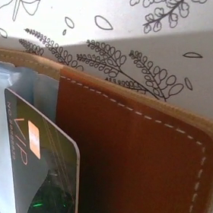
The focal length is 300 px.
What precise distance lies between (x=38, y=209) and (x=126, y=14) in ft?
0.240

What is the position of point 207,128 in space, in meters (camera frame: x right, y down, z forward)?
(0.025, 0.006, 0.079)

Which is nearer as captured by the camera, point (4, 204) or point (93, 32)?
point (93, 32)

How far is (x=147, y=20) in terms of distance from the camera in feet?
0.294

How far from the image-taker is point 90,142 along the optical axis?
0.309ft

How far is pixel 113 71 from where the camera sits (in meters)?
0.100

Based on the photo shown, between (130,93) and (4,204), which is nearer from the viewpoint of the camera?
(130,93)

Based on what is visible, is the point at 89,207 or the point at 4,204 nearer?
the point at 89,207

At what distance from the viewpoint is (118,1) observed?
9.2cm

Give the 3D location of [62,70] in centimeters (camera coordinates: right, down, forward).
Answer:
(-1.5, -1.3, 10.4)

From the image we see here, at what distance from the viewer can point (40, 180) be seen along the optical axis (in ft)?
0.323

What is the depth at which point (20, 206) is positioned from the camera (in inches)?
4.50

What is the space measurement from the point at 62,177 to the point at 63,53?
45mm

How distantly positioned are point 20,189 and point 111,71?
5.7 centimetres

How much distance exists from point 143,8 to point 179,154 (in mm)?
42

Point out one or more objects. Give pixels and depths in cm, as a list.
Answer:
- dark card (41, 175): 9.7 cm

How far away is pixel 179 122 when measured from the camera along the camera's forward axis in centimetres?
7.7

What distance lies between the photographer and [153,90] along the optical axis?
95mm
